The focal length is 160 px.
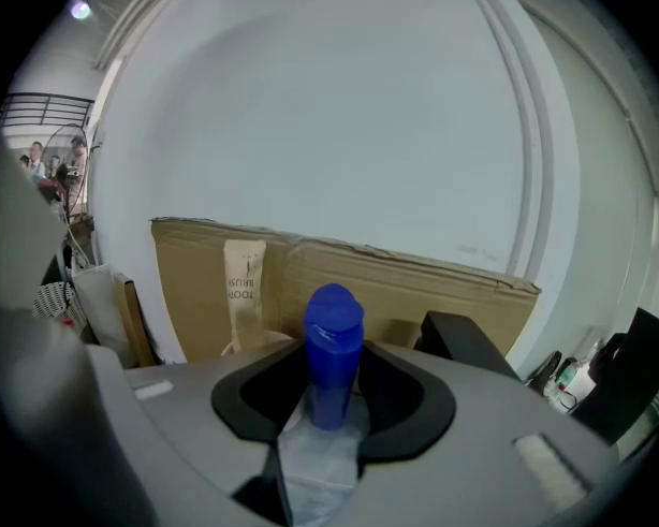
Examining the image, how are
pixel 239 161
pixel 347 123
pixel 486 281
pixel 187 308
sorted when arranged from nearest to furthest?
pixel 486 281
pixel 347 123
pixel 239 161
pixel 187 308

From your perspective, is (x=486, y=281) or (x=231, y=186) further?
(x=231, y=186)

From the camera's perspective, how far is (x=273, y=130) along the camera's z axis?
17.4cm

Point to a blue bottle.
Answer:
[333, 351]

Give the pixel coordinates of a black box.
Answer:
(462, 337)

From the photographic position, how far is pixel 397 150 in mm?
160

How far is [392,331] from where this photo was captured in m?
0.17

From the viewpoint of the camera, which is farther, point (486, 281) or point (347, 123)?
point (347, 123)

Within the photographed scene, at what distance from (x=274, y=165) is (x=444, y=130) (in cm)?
22.6

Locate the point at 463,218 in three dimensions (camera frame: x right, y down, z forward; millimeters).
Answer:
(168, -58, 165)

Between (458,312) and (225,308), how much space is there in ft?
1.00

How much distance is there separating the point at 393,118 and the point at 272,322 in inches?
11.75

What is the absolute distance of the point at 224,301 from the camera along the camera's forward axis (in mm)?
208

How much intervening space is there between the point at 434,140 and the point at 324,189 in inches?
6.04

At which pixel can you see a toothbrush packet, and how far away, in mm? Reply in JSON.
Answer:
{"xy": [244, 293], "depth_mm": 152}

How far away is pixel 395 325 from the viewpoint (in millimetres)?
170

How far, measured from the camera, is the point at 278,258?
0.18 meters

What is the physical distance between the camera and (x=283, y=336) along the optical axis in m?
0.17

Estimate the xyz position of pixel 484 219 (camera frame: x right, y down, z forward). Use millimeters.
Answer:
(204, -59, 159)

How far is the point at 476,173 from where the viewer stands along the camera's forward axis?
0.15 m
